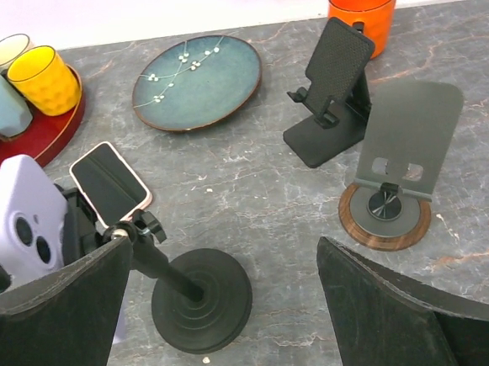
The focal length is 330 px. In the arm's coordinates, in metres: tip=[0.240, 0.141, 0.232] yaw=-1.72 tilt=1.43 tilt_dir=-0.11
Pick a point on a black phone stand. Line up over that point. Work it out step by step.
Black phone stand: pixel (201, 295)
Where the gripper would land: (280, 332)
Offset right in the picture ≈ -0.077 m
Offset up in the picture ≈ 0.038 m
Picture right, in the arm's axes = (cos(yaw), sin(yaw)) = (cos(-1.72), sin(-1.72)) = (-0.149, -0.989)
Picture up, in the arm's axes = (-sin(yaw), cos(yaw)) = (0.989, -0.149)
Move = offset right × picture right + offset up × picture up = -0.077 × (-0.149, -0.989) + 0.038 × (0.989, -0.149) = (0.049, 0.070) m
Goal = tip + move = (0.240, 0.141) + (0.049, 0.070) = (0.289, 0.211) m
Length of the move = √(0.049² + 0.070²) = 0.085 m
Already lined up (within 0.02 m)? 0.085 ≥ 0.02, so no
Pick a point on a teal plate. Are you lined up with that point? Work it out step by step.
Teal plate: pixel (207, 76)
Where the gripper would land: (280, 332)
Offset right in the picture ≈ -0.081 m
Offset up in the picture ≈ 0.394 m
Picture right, in the arm's axes = (cos(yaw), sin(yaw)) = (cos(-1.72), sin(-1.72)) = (-0.149, -0.989)
Picture up, in the arm's axes = (-sin(yaw), cos(yaw)) = (0.989, -0.149)
Move = offset right × picture right + offset up × picture up = -0.081 × (-0.149, -0.989) + 0.394 × (0.989, -0.149) = (0.402, 0.021) m
Goal = tip + move = (0.240, 0.141) + (0.402, 0.021) = (0.642, 0.162) m
Length of the move = √(0.402² + 0.021²) = 0.403 m
Lined up (within 0.02 m)? 0.403 ≥ 0.02, so no
